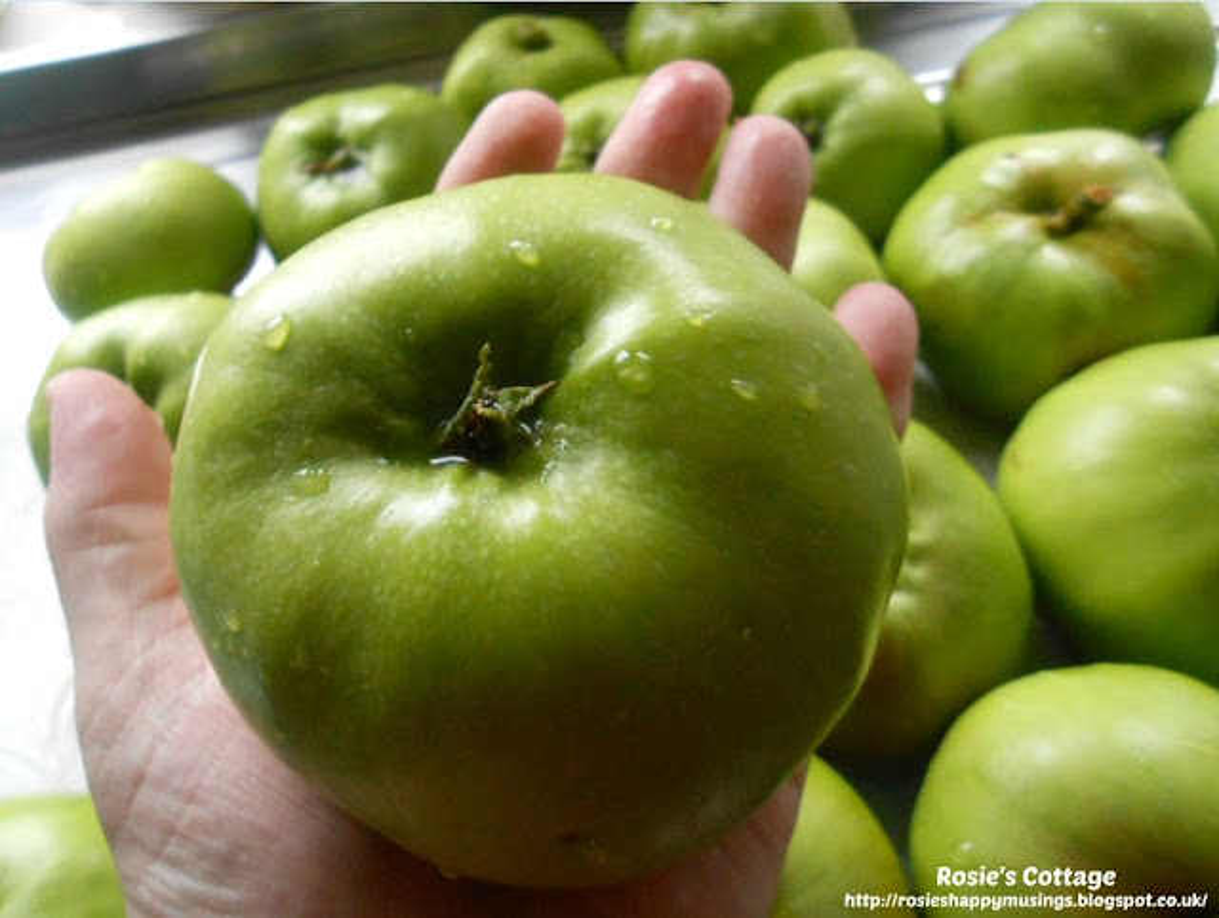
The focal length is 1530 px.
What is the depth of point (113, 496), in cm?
30.2
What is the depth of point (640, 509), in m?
0.216
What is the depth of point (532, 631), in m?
0.211
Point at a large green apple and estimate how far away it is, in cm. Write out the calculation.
Position in the image: (538, 522)
Edges: (189, 408), (875, 631)
Size in pixels = sqrt((875 - 189)**2 + (631 - 408)**2) = 721 px
Real size ~ 10.5 cm
Distance from the camera = focal length * real size / size in pixels = 1530 * 10.5 / 721 = 22.3 cm
